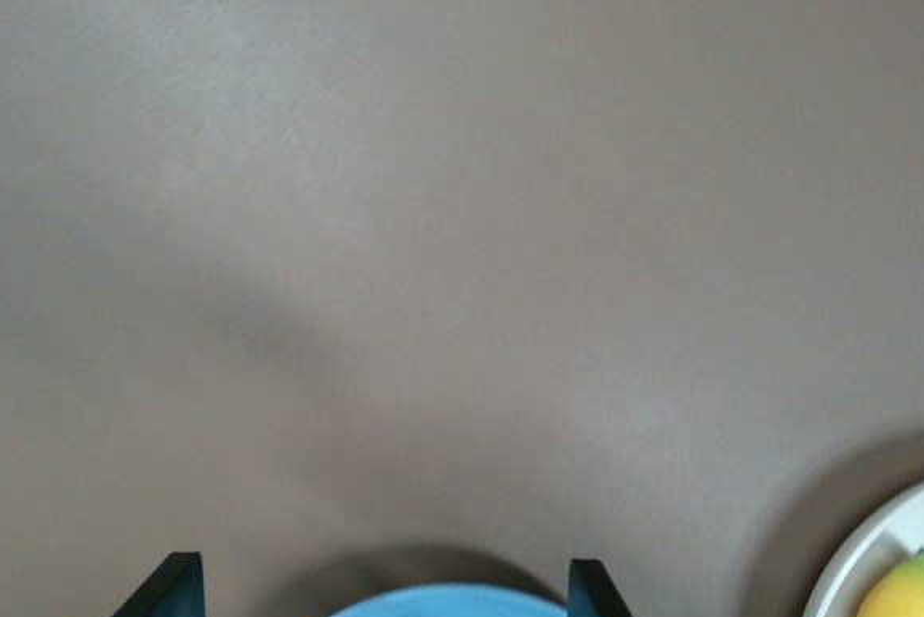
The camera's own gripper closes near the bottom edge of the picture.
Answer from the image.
Determine how far the end effector tips are from the lemon. Answer: 22.8 centimeters
